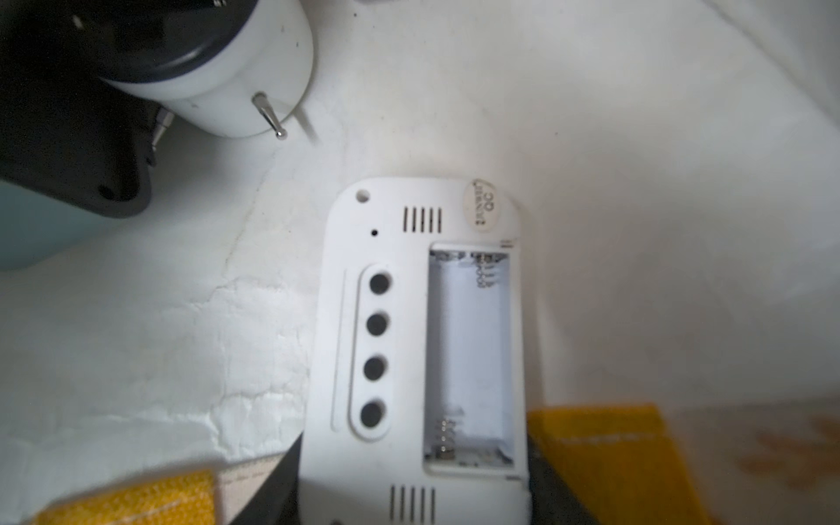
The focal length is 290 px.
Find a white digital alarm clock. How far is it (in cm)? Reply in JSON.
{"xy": [415, 451], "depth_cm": 7.1}
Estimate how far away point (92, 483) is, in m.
0.094
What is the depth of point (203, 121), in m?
0.102
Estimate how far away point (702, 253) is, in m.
0.101
